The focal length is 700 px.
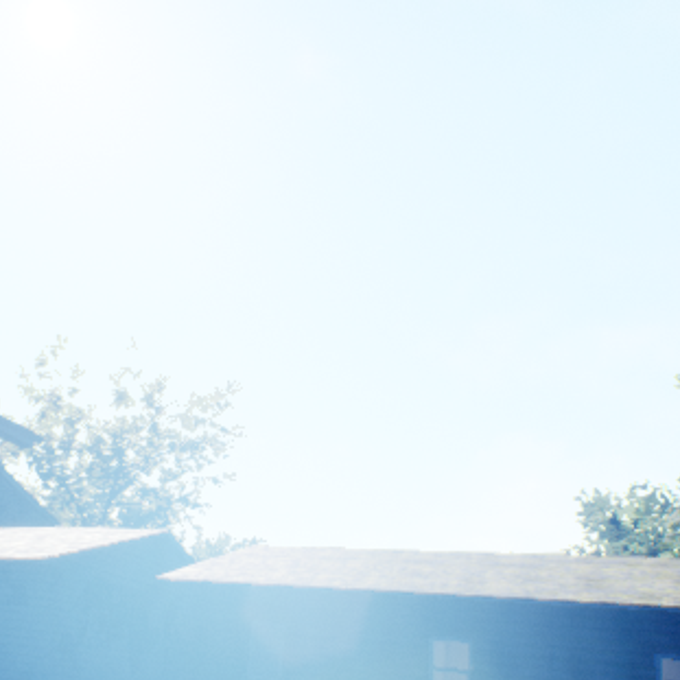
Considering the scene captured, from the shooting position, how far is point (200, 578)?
1854 centimetres

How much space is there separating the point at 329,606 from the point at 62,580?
7.90 meters

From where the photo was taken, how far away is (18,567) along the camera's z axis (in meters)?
18.9

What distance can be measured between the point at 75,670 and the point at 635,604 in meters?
15.3

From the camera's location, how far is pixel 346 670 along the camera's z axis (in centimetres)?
1737

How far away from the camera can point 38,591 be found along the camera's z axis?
18.3 metres

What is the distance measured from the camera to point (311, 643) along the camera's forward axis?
17935mm

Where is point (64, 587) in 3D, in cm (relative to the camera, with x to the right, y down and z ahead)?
(-817, 729, 1887)

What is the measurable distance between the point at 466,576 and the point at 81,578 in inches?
447

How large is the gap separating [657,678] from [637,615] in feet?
4.67

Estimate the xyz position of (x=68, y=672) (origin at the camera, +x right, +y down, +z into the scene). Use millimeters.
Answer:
(-8049, 9833, 18489)

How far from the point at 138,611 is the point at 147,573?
4.42 ft

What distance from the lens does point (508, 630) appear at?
662 inches

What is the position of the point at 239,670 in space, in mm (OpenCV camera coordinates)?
(-2821, 9286, 18105)

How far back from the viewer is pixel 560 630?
651 inches

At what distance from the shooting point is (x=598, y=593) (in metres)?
16.3

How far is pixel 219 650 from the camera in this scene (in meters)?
18.5
